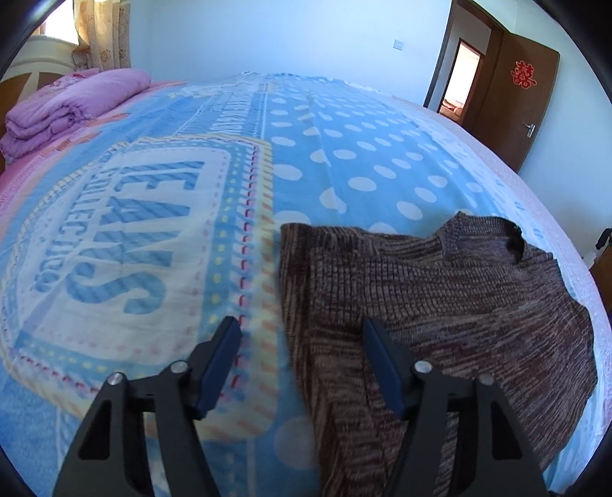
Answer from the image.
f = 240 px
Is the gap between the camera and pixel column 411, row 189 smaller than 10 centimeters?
No.

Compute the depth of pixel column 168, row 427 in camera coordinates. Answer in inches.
Roughly 1.7 inches.

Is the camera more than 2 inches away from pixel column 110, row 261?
Yes.

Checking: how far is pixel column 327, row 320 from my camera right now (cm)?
Roughly 11.3 centimeters.

